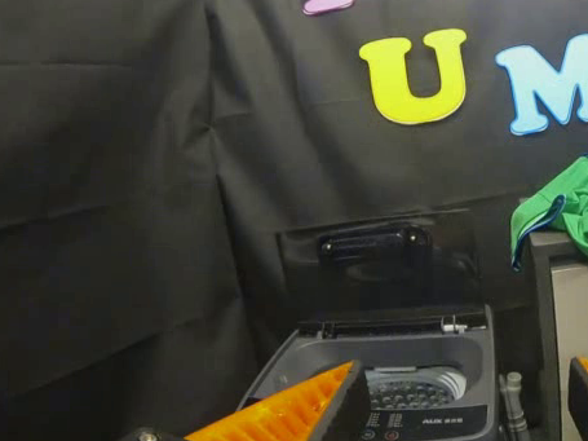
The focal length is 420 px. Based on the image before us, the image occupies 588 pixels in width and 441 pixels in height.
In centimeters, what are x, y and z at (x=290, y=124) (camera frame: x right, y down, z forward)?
(-2.2, -31.4, 122.5)

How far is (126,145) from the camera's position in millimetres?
921

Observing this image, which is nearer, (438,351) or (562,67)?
(438,351)

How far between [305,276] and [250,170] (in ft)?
1.75

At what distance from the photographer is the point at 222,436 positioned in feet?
0.35

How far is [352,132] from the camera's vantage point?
1.22 m

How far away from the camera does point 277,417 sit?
118 millimetres

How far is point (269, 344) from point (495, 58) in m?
1.19

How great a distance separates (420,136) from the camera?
3.846 feet

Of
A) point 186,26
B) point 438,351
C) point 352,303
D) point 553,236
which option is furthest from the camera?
point 186,26

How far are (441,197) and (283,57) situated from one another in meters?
0.68

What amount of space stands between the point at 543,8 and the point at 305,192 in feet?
3.20

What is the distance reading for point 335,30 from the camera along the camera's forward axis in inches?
47.06

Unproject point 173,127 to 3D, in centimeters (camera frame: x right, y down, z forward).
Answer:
(-33.7, -26.3, 108.0)

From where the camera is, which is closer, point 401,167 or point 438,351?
point 438,351

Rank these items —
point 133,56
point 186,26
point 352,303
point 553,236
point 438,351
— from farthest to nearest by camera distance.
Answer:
point 186,26
point 133,56
point 352,303
point 438,351
point 553,236

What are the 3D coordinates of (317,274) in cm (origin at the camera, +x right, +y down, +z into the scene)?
(3.9, 11.2, 77.2)

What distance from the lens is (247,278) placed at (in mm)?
1233

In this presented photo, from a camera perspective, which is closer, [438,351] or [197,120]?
[438,351]

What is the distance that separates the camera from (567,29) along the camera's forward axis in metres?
0.94

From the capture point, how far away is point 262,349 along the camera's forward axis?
1.23 meters

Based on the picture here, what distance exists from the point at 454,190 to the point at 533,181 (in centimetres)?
23.2

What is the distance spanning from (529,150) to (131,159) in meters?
1.06
